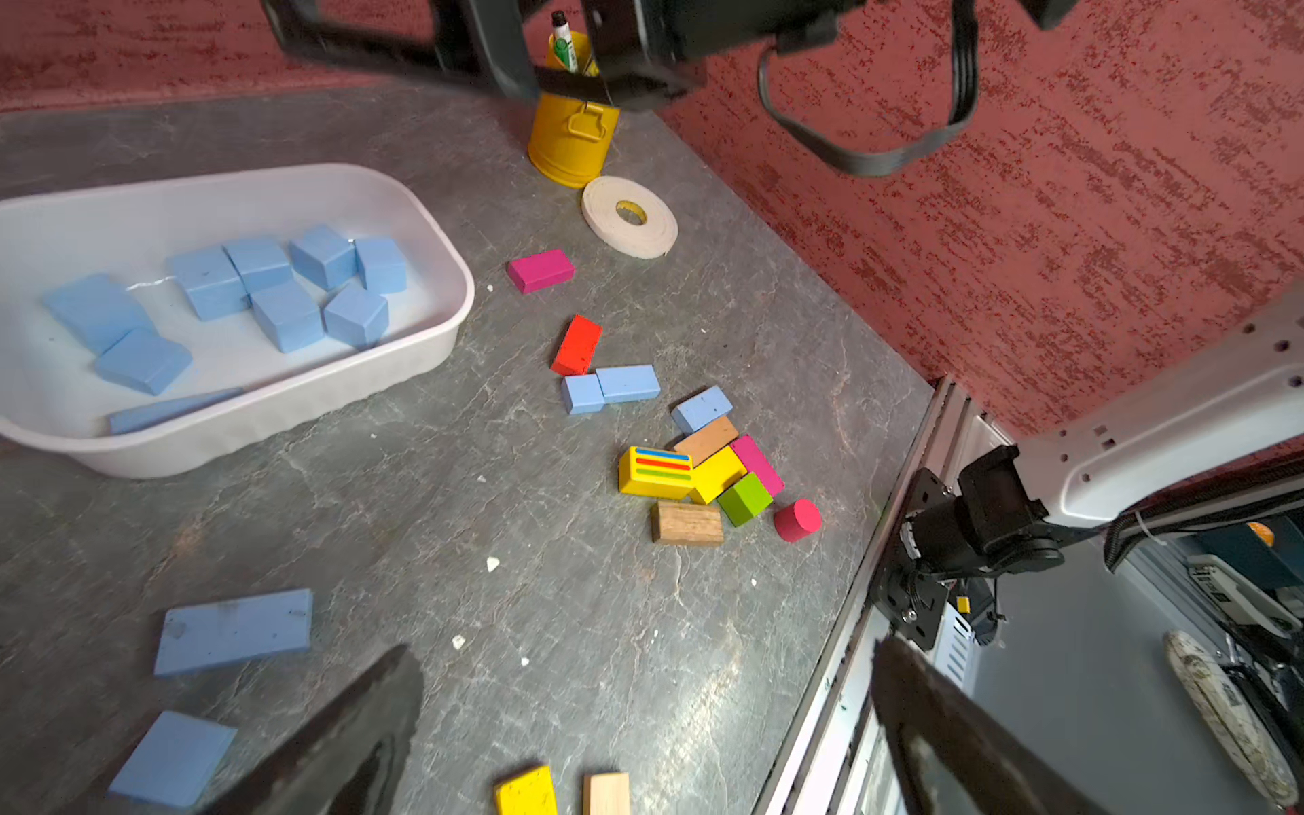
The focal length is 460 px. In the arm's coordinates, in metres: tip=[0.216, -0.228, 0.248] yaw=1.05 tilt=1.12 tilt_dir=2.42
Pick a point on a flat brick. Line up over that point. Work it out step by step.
Flat brick: at (233, 632)
Spot straight below the gripper: (497, 718)
Offset right in the image ≈ -0.143 m
Offset up in the image ≈ 0.032 m
Image right, in the arm's axes = (cos(yaw), sin(yaw)) = (cos(1.05), sin(1.05)) = (0.498, 0.867)
Image up, in the arm's axes = (-sin(yaw), cos(yaw)) = (-0.867, 0.498)
Move = offset right · image right + offset up · image up = -0.143 · (0.498, 0.867) + 0.032 · (-0.867, 0.498) = (-0.099, -0.108) m
Goal = tip + move = (0.216, -0.228) + (-0.099, -0.108) = (0.117, -0.336) m
Distance to move = √((-0.099)² + (-0.108)²) = 0.147 m
Lined up before the move (within 0.02 m)? 0.147 ≥ 0.02, so no
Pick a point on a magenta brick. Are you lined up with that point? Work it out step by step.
Magenta brick: at (540, 269)
Spot straight below the gripper: (497, 718)
Offset right in the image ≈ -0.024 m (measured in the arm's xy plane; from this camera angle, the point appears right of the landing spot)
Offset up in the image ≈ 0.348 m
Image right, in the arm's axes = (cos(yaw), sin(yaw)) = (cos(1.05), sin(1.05)) = (0.498, 0.867)
Image up, in the arm's axes = (-sin(yaw), cos(yaw)) = (-0.867, 0.498)
Move = offset right · image right + offset up · image up = -0.024 · (0.498, 0.867) + 0.348 · (-0.867, 0.498) = (-0.314, 0.152) m
Goal = tip + move = (0.216, -0.228) + (-0.314, 0.152) = (-0.098, -0.076) m
Distance to move = √((-0.314)² + 0.152²) = 0.349 m
Lined up (within 0.02 m)? 0.349 ≥ 0.02, so no
